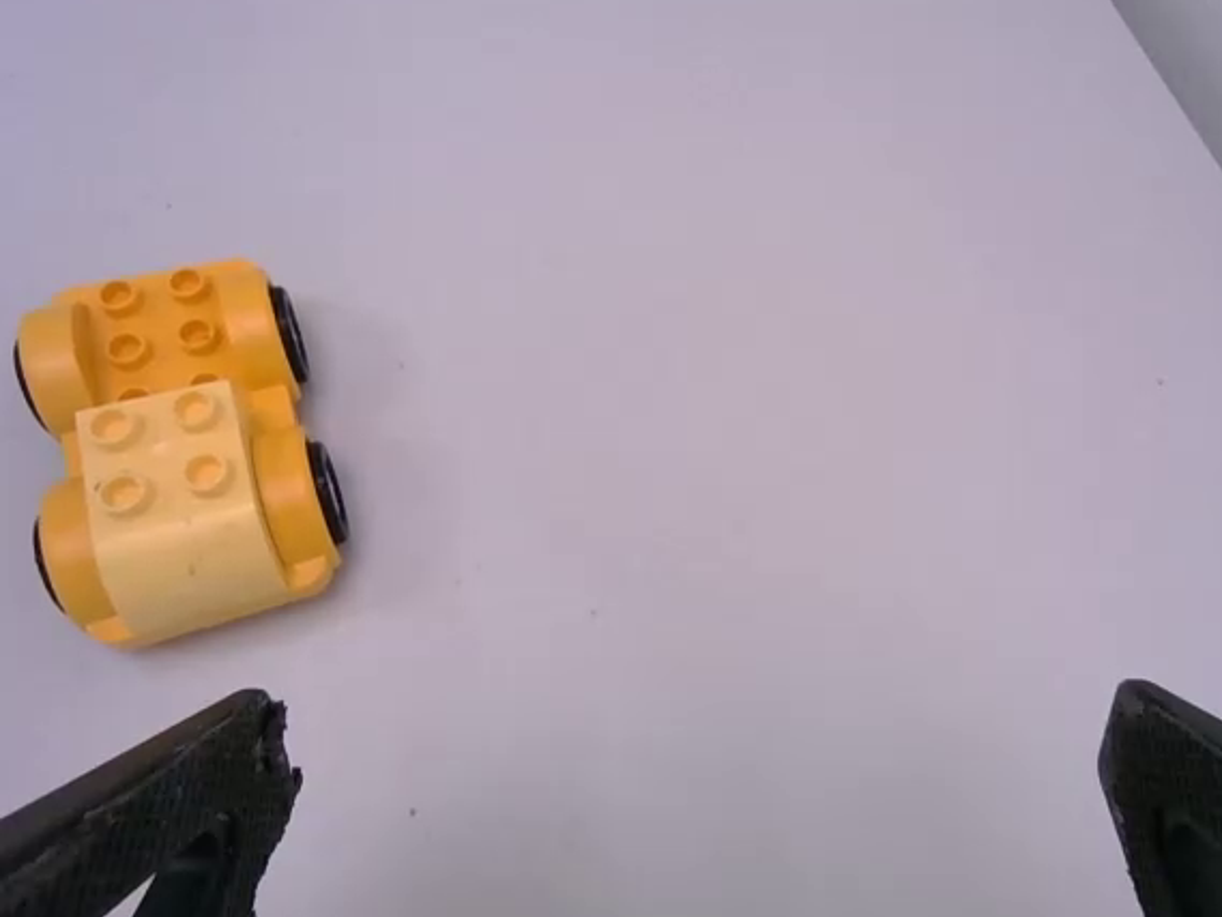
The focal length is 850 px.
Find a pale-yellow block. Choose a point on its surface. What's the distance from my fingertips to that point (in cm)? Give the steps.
Where the fingertips would meet: pixel (696, 735), depth ≈ 9.5 cm
Pale-yellow block: pixel (183, 557), depth ≈ 17.7 cm
Ahead = object depth - fingertip depth = 17.7 - 9.5 = 8.2 cm
Right of the fingertips ≈ -10.8 cm
Down from the fingertips ≈ -0.7 cm
Total distance = sqrt(ahead^2 + right^2 + down^2) = sqrt(8.2^2 + (-10.8)^2 + (-0.7)^2) = 13.6 cm
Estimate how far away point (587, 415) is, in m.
0.25
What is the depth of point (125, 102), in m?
0.26
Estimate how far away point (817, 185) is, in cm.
30.5
